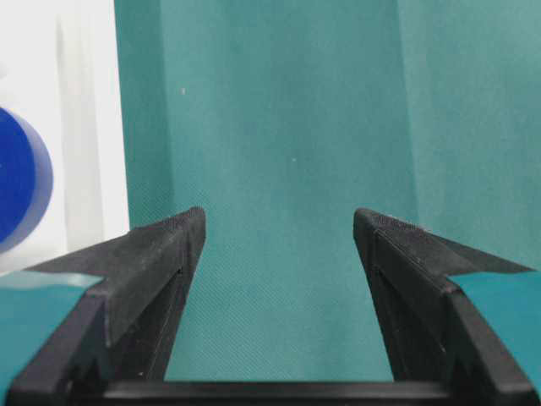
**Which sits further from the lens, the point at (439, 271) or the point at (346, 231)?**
the point at (346, 231)

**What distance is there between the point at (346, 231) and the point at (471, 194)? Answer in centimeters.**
roughly 6.2 centimeters

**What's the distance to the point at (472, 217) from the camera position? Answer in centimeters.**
roughly 25.6 centimeters

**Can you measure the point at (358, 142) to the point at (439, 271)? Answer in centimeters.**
roughly 16.1 centimeters

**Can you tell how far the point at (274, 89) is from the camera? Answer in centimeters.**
roughly 26.4 centimeters

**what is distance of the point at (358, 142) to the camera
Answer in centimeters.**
roughly 26.1 centimeters

